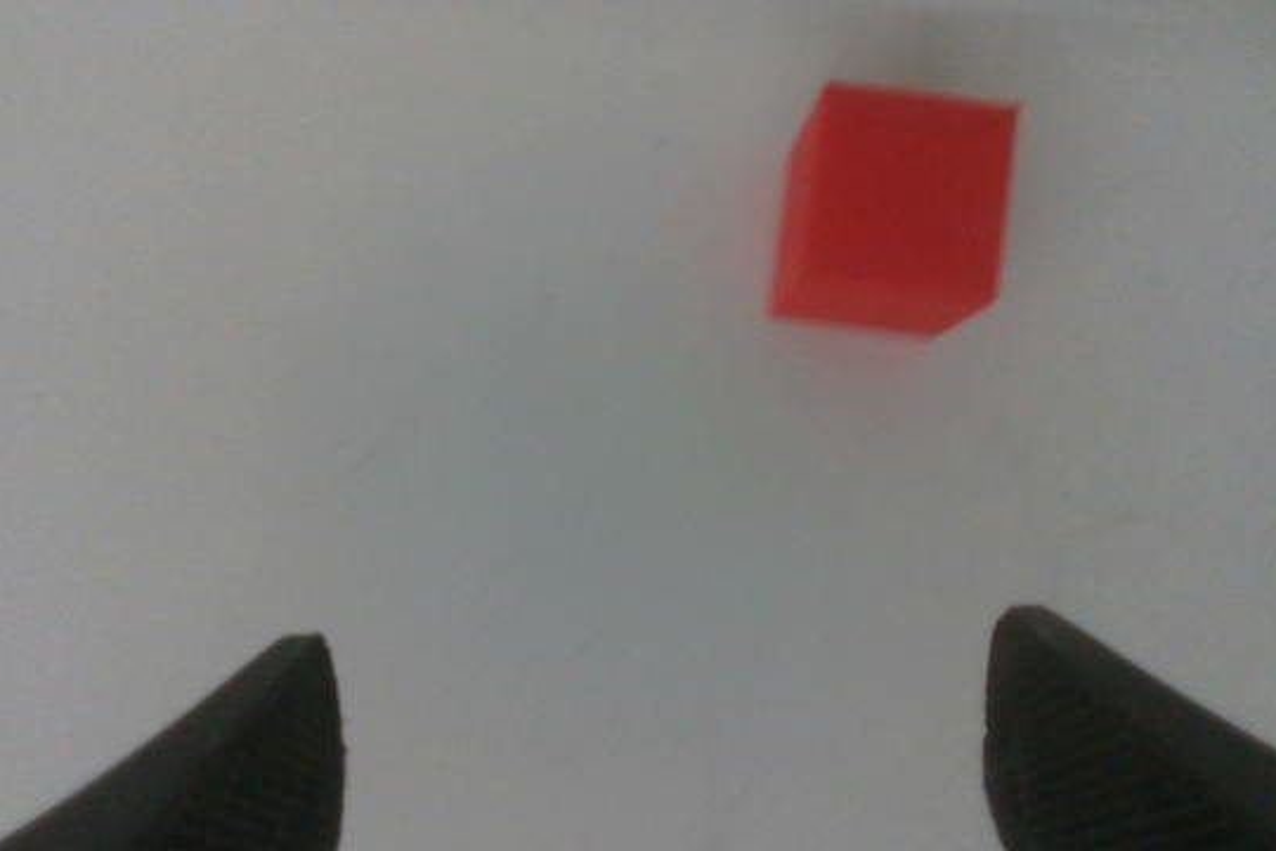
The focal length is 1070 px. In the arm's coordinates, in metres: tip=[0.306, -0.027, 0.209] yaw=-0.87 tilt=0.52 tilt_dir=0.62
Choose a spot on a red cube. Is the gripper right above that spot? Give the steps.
Red cube: pixel (899, 209)
Going straight down, the gripper lands at: (641, 617)
Error right in the image ≈ 0.066 m
Error up in the image ≈ 0.098 m
Image right, in the arm's axes = (cos(yaw), sin(yaw)) = (cos(-0.87), sin(-0.87)) = (0.645, -0.764)
Image up, in the arm's axes = (-sin(yaw), cos(yaw)) = (0.764, 0.645)
Move = error right * image right + error up * image up = 0.066 * (0.645, -0.764) + 0.098 * (0.764, 0.645) = (0.117, 0.013) m
Target = tip + move = (0.306, -0.027) + (0.117, 0.013) = (0.423, -0.014) m
Distance to move = sqrt(0.117^2 + 0.013^2) = 0.118 m
Lined up (within 0.02 m)? 0.118 >= 0.02, so no
